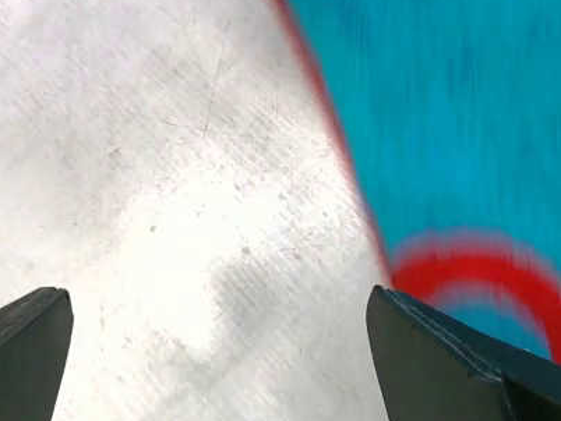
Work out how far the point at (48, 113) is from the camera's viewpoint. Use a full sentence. The z-distance from the camera to the point at (48, 113) is 23.4 cm.
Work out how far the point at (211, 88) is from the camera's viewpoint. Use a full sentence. The z-distance from the camera to the point at (211, 88) is 22.1 cm.
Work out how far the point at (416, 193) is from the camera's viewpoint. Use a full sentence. The z-distance from the camera to the point at (416, 193) is 20.4 cm.
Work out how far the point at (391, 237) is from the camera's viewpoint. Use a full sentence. The z-distance from the camera to the point at (391, 237) is 20.5 cm.
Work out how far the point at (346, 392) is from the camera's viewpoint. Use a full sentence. The z-distance from the camera to the point at (346, 392) is 20.3 cm.
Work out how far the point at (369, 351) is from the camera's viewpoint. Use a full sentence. The z-distance from the camera to the point at (369, 351) is 20.3 cm.
